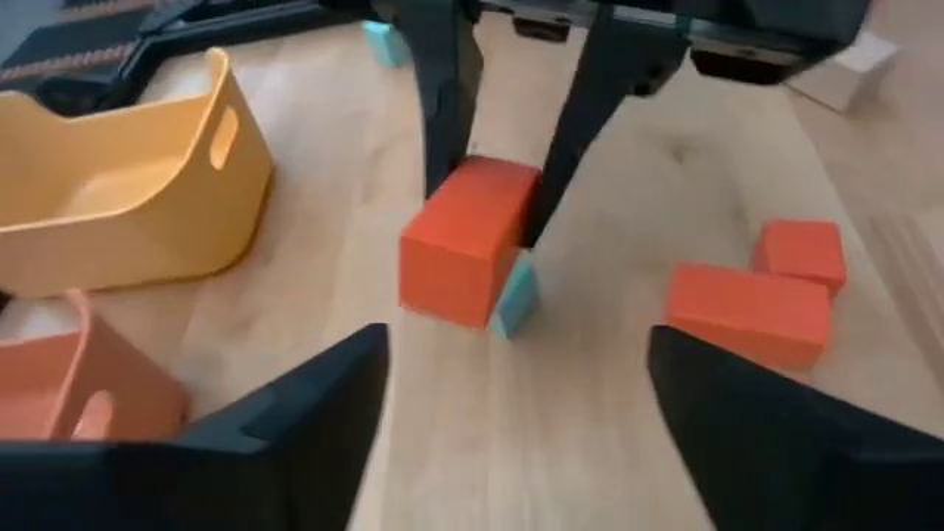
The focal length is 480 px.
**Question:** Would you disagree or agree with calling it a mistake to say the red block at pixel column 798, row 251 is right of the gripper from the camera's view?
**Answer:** Disagree.

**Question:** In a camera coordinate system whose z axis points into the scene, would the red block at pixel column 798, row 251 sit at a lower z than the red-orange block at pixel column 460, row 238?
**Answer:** No.

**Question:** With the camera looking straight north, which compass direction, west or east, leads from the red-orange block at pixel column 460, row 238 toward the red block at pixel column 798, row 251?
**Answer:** East.

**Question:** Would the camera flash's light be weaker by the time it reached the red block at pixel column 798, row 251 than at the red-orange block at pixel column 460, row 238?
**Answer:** Yes.

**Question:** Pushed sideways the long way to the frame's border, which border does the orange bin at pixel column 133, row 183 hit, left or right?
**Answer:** Right.

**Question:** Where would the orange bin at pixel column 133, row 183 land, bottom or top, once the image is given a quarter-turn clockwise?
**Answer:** Top.

